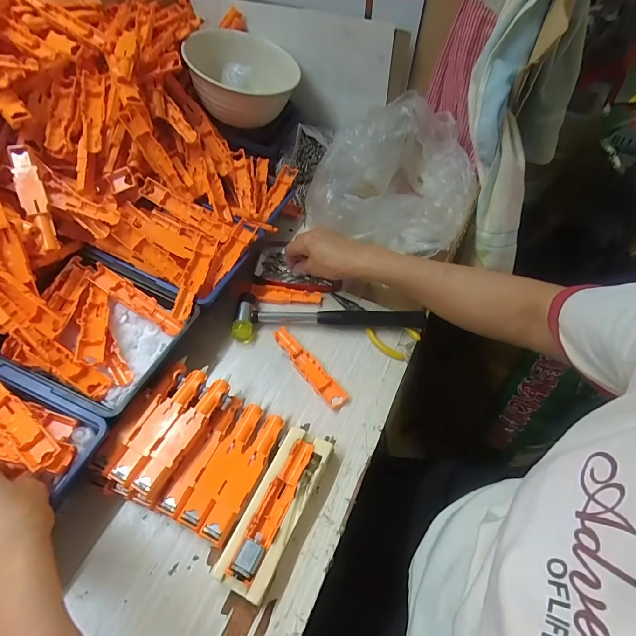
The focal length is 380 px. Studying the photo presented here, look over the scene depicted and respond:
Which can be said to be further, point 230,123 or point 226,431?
point 230,123

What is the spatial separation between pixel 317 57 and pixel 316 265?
428 millimetres

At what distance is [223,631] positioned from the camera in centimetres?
29.7

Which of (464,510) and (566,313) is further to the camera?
(464,510)

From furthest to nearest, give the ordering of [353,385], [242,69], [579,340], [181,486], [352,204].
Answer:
[242,69], [352,204], [353,385], [181,486], [579,340]

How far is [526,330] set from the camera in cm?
38.0

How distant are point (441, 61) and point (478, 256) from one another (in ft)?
0.91

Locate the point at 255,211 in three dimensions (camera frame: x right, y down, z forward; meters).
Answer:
(-0.088, -0.150, 0.532)

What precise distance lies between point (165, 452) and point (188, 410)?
0.138 feet

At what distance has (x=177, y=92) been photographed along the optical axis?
54.8 cm

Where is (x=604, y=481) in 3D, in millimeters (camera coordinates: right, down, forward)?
(172, 98, 225)

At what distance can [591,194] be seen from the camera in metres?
0.68

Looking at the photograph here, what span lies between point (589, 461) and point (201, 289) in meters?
0.39

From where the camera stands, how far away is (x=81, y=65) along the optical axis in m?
0.46

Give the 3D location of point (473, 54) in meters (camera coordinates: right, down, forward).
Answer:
(0.201, -0.340, 0.484)

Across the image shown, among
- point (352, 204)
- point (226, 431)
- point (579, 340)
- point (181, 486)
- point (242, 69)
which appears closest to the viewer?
point (579, 340)

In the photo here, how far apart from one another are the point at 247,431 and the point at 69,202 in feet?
1.02

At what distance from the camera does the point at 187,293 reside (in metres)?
0.41

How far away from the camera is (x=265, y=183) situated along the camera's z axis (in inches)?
22.35

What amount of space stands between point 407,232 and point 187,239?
11.56 inches

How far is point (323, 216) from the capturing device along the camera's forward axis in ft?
1.66

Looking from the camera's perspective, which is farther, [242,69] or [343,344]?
[242,69]

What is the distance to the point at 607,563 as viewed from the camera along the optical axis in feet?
0.65
